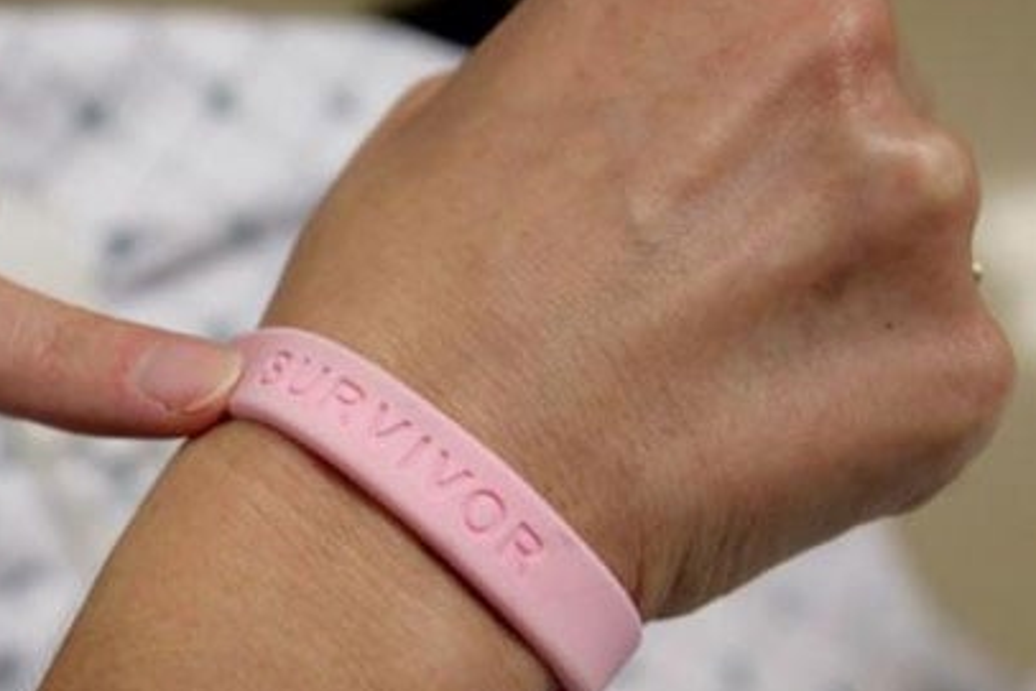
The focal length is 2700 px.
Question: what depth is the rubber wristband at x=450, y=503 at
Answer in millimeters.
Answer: 317 mm

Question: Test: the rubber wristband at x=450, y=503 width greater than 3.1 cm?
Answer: No

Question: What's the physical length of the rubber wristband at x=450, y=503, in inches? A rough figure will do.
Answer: 2 in

